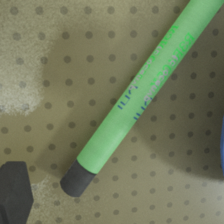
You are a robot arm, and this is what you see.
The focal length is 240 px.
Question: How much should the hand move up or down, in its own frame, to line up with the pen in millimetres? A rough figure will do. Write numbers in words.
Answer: up: twenty-eight millimetres

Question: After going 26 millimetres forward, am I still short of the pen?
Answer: no

